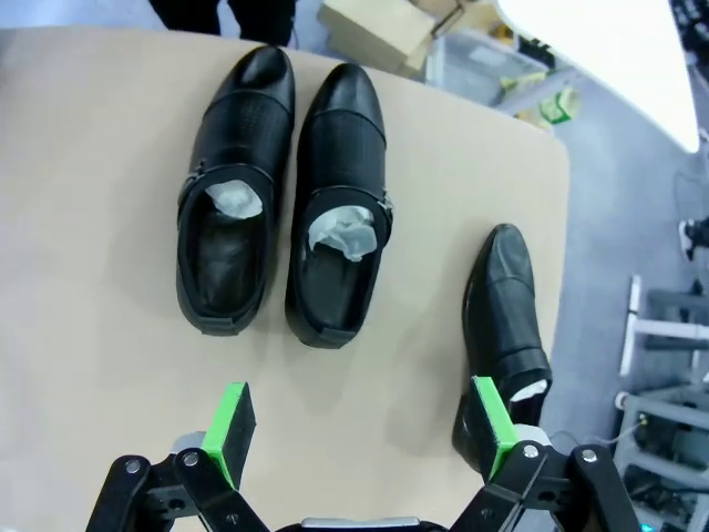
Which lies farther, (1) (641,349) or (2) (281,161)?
(1) (641,349)

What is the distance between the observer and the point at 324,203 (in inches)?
11.67

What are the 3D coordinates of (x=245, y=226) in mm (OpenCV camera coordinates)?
(-96, -42, 344)

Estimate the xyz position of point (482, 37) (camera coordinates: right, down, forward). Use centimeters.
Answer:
(48.1, -89.6, 128.4)

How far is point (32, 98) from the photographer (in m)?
0.299

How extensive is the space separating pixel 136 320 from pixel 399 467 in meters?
0.318

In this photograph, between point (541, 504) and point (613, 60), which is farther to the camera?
point (613, 60)

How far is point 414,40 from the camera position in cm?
114.5

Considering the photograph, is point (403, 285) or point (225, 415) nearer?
point (225, 415)

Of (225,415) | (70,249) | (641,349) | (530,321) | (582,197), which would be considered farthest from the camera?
(641,349)

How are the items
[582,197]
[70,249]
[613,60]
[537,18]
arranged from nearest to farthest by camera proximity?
[70,249], [537,18], [613,60], [582,197]

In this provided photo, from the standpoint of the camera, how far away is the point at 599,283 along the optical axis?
5.438ft

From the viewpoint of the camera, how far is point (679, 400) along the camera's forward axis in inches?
66.08

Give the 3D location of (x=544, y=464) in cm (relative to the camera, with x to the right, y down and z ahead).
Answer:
(5.0, 5.0, 9.0)

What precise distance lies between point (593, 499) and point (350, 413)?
0.346m

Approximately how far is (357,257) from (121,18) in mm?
1454

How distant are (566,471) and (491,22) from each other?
1631mm

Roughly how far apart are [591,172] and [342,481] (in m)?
1.838

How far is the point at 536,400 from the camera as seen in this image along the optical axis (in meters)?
0.365

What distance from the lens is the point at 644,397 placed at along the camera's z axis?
60.61 inches

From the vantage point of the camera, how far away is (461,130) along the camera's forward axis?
43.5 centimetres

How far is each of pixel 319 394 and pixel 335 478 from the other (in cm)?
10.0

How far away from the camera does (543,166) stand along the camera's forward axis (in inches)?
18.51
